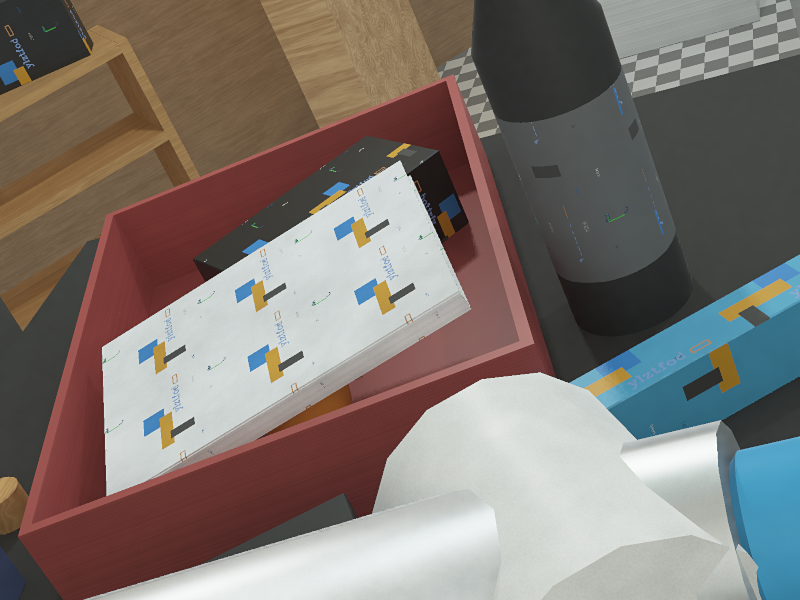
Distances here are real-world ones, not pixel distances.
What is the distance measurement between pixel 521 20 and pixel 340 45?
7.299 ft

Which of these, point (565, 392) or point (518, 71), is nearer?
point (565, 392)

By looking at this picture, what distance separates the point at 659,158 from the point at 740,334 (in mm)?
302

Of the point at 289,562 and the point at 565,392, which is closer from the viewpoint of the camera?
the point at 289,562

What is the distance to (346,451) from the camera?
0.72 meters

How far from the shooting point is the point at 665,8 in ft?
10.89

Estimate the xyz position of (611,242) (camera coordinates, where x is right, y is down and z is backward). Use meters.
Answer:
(0.121, -0.033, -0.764)

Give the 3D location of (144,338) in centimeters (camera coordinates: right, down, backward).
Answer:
(-16.6, 2.5, -86.8)

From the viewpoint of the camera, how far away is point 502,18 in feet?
2.32

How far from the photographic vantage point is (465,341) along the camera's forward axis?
0.85 metres

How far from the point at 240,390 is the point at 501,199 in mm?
314

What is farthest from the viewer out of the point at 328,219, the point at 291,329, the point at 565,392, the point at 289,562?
the point at 328,219

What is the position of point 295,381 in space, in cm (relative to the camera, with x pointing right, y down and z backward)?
(-5.8, 4.6, -74.7)

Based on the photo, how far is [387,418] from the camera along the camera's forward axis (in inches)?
27.87

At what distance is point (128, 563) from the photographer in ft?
2.44

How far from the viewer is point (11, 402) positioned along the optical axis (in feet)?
3.41

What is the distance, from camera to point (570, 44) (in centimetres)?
70.6

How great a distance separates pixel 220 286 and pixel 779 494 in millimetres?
495

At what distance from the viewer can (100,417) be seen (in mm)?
887

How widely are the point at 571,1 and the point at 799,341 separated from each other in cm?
21.5

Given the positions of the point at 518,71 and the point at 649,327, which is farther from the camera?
the point at 649,327

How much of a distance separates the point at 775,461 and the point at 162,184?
3255 mm

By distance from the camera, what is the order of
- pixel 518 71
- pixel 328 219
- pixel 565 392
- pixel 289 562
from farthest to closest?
pixel 328 219 → pixel 518 71 → pixel 565 392 → pixel 289 562
